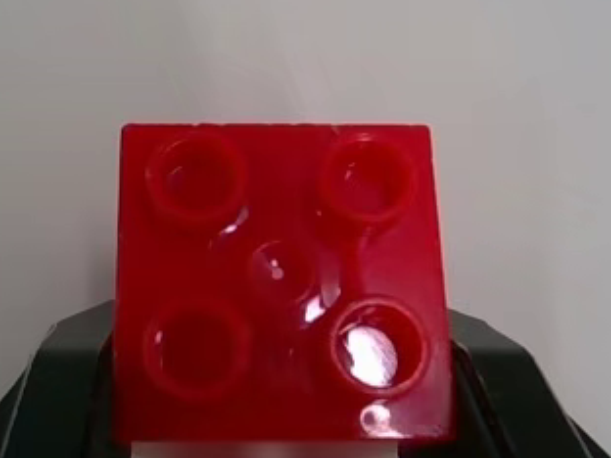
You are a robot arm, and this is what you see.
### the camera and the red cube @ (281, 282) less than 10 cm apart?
Yes

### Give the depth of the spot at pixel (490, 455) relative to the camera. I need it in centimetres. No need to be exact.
7 cm

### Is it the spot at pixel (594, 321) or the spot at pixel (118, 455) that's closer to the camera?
The spot at pixel (118, 455)

